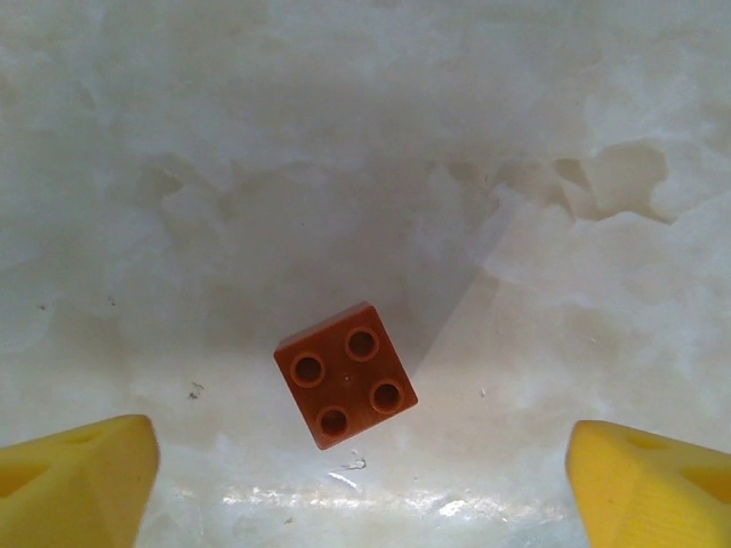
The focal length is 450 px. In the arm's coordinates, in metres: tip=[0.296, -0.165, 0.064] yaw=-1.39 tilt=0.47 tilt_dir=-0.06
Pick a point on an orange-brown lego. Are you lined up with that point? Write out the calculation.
Orange-brown lego: pixel (345, 375)
Where the gripper would land: (347, 399)
Offset right in the picture: about -0.001 m
Offset up in the picture: about 0.007 m
Picture right, in the arm's axes = (cos(yaw), sin(yaw)) = (cos(-1.39), sin(-1.39)) = (0.180, -0.984)
Picture up, in the arm's axes = (-sin(yaw), cos(yaw)) = (0.984, 0.180)
Move = offset right * picture right + offset up * picture up = -0.001 * (0.180, -0.984) + 0.007 * (0.984, 0.180) = (0.007, 0.002) m
Goal = tip + move = (0.296, -0.165) + (0.007, 0.002) = (0.303, -0.163) m
Length of the move = sqrt(0.007^2 + 0.002^2) = 0.007 m
Lined up (within 0.02 m)? 0.007 < 0.02, so yes
